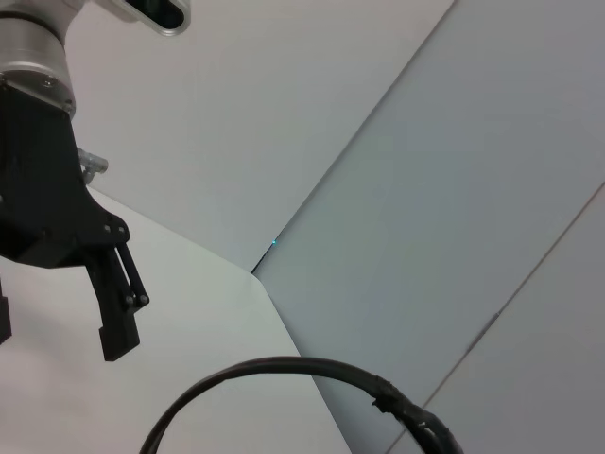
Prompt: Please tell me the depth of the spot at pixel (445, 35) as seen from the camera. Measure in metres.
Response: 0.791 metres

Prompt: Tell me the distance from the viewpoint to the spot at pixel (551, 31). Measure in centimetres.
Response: 65.0 centimetres

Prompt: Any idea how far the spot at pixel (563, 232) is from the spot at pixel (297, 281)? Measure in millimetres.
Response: 373 millimetres

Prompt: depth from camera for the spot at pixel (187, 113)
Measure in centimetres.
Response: 73.8 centimetres

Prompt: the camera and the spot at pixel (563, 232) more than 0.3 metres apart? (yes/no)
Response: yes

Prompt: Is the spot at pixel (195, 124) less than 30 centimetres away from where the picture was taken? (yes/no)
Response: no

